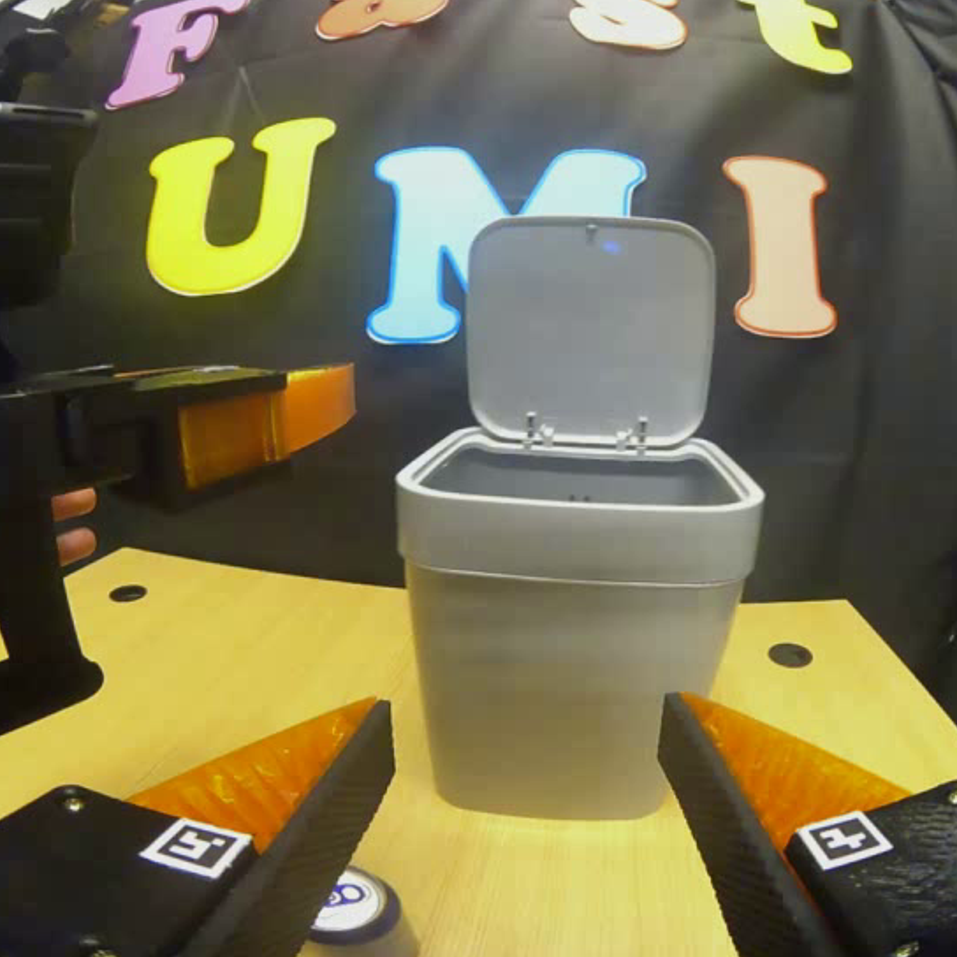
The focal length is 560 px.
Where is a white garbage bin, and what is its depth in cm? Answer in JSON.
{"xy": [579, 516], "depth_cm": 26.0}
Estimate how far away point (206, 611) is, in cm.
58.2
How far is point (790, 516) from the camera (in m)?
0.722
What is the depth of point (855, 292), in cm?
66.0
